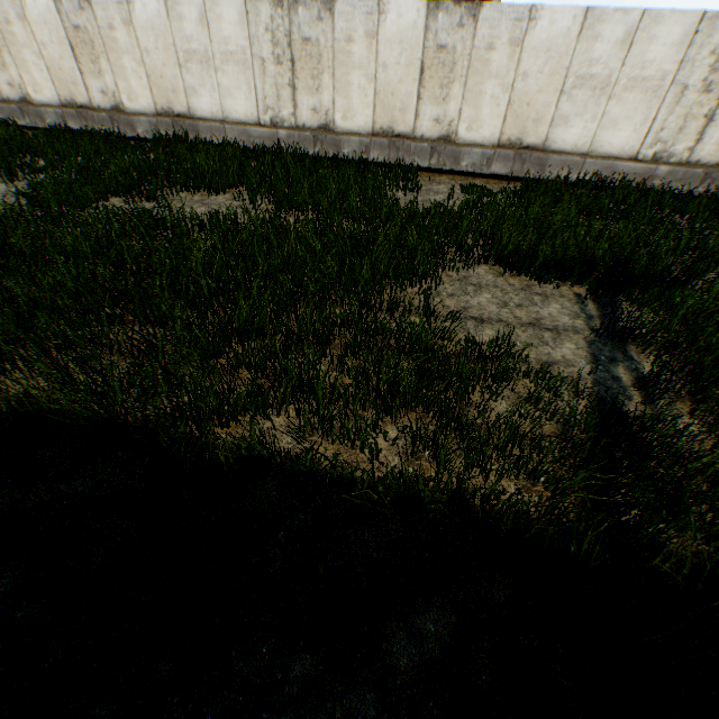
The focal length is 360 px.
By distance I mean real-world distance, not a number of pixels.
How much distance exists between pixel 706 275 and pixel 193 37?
14066 mm

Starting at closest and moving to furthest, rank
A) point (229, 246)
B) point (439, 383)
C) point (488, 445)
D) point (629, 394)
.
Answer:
point (488, 445) < point (439, 383) < point (629, 394) < point (229, 246)

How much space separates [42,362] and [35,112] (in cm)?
1532

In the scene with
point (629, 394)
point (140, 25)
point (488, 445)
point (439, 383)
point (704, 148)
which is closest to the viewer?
point (488, 445)

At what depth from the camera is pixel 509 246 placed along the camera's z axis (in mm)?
6027

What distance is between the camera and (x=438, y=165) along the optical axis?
36.0ft

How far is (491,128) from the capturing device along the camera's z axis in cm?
1014

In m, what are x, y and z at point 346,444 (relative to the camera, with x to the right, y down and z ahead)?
(-0.11, 0.75, 3.20)

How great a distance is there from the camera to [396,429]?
3477 mm

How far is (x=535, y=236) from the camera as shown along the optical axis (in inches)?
255

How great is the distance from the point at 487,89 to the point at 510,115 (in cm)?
93

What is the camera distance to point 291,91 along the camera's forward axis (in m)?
10.7

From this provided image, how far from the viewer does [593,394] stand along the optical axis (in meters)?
3.73

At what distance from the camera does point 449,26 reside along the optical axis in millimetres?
9039

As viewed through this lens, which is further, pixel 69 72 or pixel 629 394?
pixel 69 72

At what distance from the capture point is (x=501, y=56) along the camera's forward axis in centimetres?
916

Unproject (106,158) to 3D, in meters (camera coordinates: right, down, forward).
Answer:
(-7.45, -5.90, 10.57)

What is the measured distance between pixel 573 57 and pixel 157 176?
417 inches

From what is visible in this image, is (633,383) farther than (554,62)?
No

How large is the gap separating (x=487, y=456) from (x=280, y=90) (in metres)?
12.2

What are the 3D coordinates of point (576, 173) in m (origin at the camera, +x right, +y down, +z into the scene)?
(6.23, -5.33, 10.30)

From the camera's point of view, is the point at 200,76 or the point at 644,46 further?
the point at 200,76

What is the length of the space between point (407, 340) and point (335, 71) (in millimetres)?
10037
